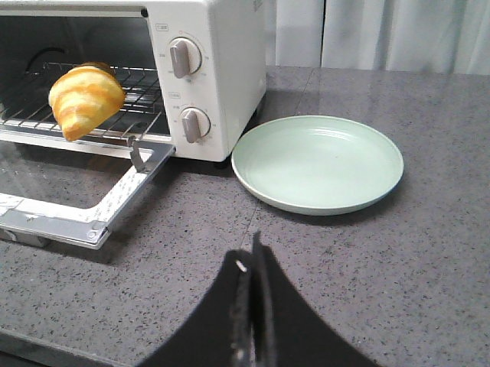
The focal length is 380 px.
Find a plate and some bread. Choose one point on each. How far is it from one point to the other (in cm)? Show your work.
Plate: at (307, 164), depth ≈ 47.0 cm
Bread: at (87, 95), depth ≈ 41.2 cm
Difference across the image ≈ 26.0 cm
Depth difference = 47.0 − 41.2 = 5.8 cm
Distance = √(difference across the image² + depth difference²) = √(26.0² + 5.8²) = 26.6 cm
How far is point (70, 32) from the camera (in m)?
0.621
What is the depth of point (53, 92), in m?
0.423
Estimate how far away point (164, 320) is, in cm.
30.9
